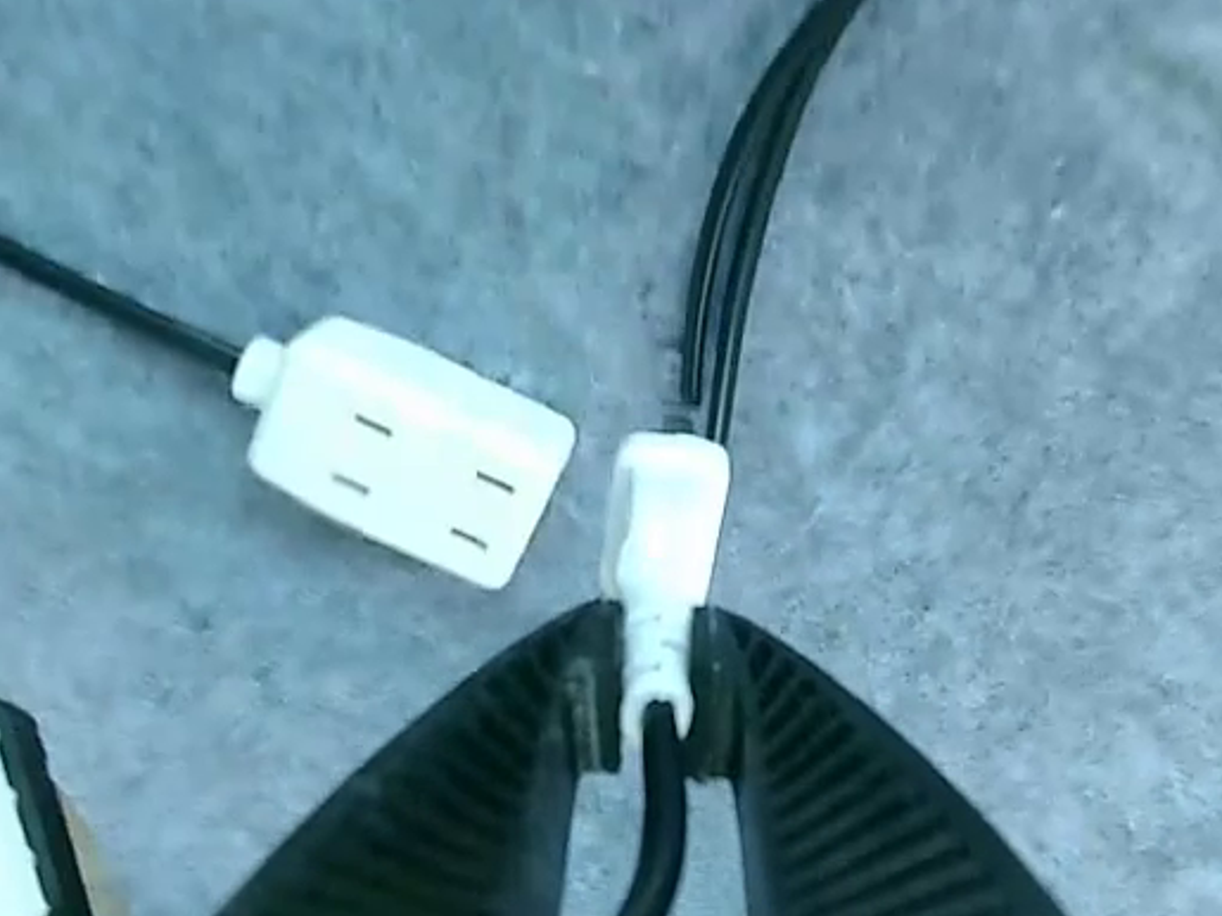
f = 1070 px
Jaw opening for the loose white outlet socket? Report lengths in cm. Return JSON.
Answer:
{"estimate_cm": 3.4}
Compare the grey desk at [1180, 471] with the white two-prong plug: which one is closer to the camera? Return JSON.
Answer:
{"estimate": "white two-prong plug"}
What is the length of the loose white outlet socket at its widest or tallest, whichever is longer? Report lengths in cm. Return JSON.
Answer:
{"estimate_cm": 5.8}
